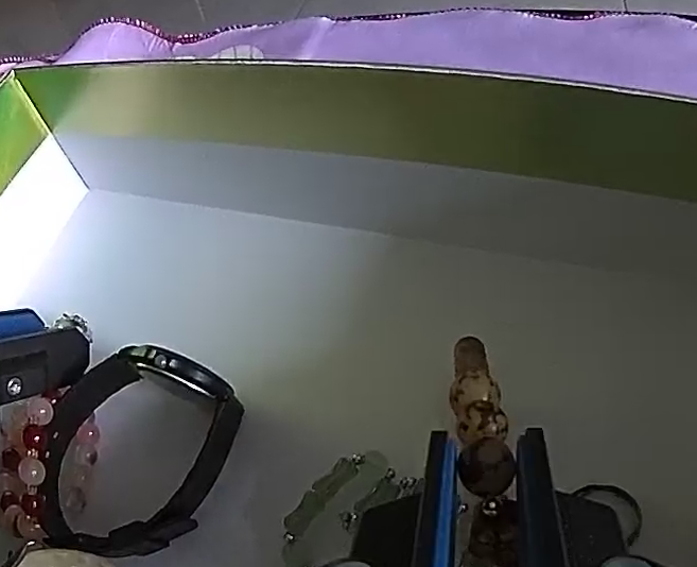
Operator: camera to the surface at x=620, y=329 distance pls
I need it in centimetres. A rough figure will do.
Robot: 18 cm
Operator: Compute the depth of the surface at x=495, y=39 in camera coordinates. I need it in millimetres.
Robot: 286 mm
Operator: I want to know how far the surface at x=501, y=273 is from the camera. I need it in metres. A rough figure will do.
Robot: 0.20 m
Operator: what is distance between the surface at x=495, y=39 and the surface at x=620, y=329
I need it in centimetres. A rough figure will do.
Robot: 17 cm
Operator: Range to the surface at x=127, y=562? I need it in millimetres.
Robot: 179 mm
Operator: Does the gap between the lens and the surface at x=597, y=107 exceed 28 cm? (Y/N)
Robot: N
